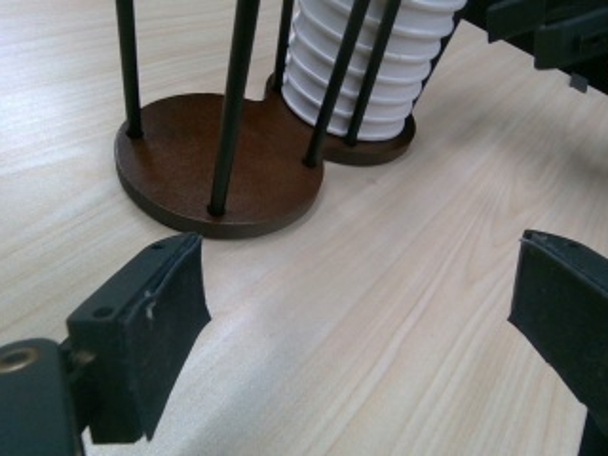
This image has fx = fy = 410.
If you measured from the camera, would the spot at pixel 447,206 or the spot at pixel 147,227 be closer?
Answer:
spot at pixel 147,227
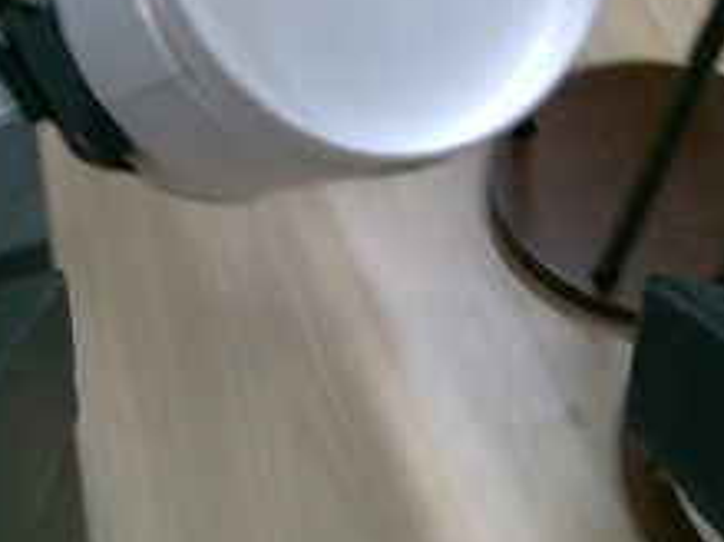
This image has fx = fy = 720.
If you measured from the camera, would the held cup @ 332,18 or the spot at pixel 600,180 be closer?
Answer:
held cup @ 332,18
